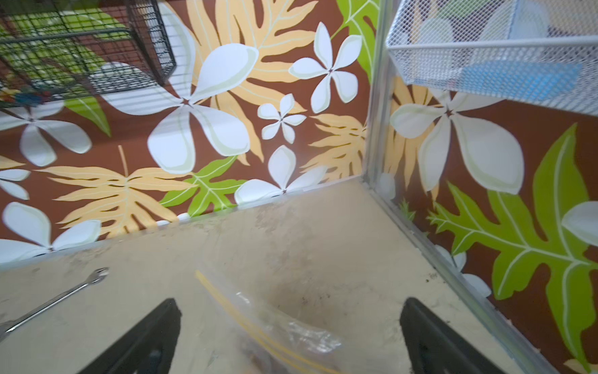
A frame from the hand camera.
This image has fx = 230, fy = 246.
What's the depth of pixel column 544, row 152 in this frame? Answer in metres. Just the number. 0.255
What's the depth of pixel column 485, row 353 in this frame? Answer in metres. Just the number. 0.274
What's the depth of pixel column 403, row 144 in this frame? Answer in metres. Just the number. 0.475
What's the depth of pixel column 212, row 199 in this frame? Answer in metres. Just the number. 0.508
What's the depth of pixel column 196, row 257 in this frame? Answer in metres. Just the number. 0.400
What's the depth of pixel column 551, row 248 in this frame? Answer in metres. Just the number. 0.269
